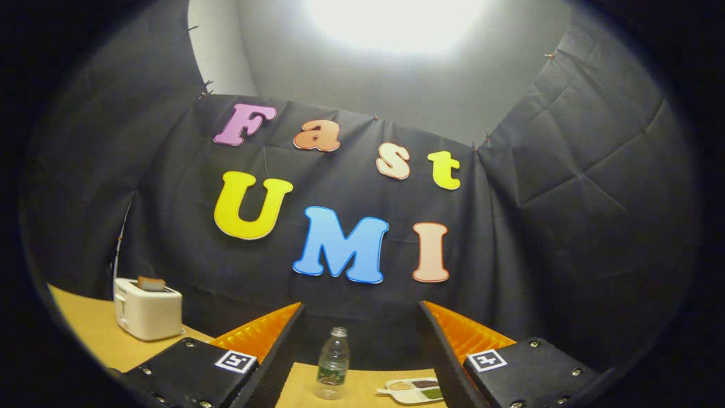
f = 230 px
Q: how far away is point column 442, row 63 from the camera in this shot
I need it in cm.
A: Approximately 128.2 centimetres.
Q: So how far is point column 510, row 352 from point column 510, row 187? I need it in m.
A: Close to 1.023 metres.
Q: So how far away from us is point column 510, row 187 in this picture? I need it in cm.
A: Around 86.4 centimetres.
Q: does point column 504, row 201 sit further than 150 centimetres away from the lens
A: no
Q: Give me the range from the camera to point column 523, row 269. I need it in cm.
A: Approximately 68.9 centimetres.
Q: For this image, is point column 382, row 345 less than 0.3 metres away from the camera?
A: no
